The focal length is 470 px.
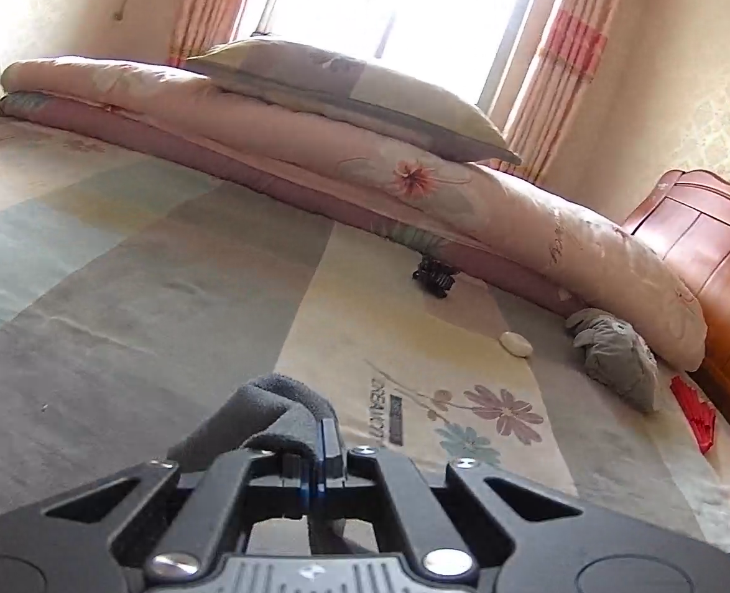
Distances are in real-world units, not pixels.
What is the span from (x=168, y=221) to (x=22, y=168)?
0.308m

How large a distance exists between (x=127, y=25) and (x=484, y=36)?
6.554 ft

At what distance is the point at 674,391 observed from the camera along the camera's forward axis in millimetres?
868

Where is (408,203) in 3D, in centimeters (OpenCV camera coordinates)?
(8.5, -18.0, 88.7)

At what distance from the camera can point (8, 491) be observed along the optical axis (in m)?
0.198

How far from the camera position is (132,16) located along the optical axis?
195.0cm

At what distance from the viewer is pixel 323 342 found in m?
0.501

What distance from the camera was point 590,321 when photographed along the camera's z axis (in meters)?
0.837

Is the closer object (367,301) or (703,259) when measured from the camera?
(367,301)

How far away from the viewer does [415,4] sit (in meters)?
2.299

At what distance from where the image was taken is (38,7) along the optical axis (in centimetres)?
127.9

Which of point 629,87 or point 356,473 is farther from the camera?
point 629,87

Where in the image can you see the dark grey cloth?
(254, 409)

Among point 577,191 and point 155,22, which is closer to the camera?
point 155,22

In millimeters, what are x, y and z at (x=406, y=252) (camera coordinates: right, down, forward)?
(82, -86, 912)

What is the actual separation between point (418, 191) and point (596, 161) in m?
2.073

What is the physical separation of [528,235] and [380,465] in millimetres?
877

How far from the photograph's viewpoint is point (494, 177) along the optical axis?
948 mm
